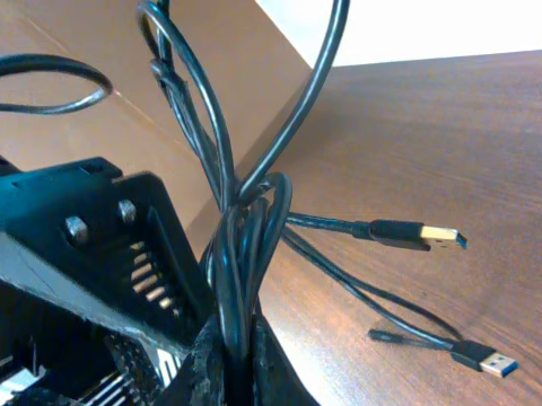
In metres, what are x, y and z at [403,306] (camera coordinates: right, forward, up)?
(0.163, 0.465, -0.127)

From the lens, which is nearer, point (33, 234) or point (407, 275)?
point (33, 234)

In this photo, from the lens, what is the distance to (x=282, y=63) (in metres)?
1.035

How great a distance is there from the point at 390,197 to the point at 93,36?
2.385 ft

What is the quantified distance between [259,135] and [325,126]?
266mm

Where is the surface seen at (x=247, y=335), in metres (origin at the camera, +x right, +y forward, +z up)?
(-0.005, 0.080, -0.029)

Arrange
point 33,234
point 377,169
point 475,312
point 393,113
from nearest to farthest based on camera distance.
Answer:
point 33,234 → point 475,312 → point 377,169 → point 393,113

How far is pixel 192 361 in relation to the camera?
67 mm

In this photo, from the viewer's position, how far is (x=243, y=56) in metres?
0.976

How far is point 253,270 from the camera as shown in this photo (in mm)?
94

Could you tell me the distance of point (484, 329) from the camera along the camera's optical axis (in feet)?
1.286

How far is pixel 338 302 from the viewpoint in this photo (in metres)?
0.535

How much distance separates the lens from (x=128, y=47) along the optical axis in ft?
2.742

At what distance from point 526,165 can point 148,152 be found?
782 millimetres

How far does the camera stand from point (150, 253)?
132 millimetres

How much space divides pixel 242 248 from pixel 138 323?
4.1 centimetres

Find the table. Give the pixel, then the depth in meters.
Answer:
(517, 135), 0.498 meters

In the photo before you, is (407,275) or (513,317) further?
(407,275)
